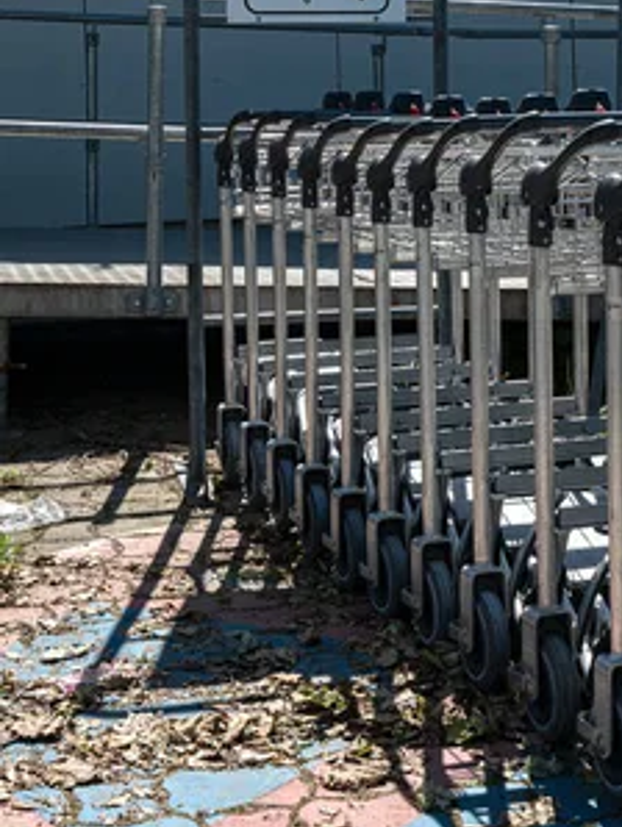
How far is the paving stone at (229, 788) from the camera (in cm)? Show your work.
Edge pixels: (164, 787), (292, 780)
Actual size ≈ 23.3 cm
Size in pixels = √((292 - 164)² + (787 - 780)²) = 128 px
Focal length ≈ 1960 px
Distance = focal length · actual size / size in pixels = 1960 · 23.3 / 128 = 356.8 cm
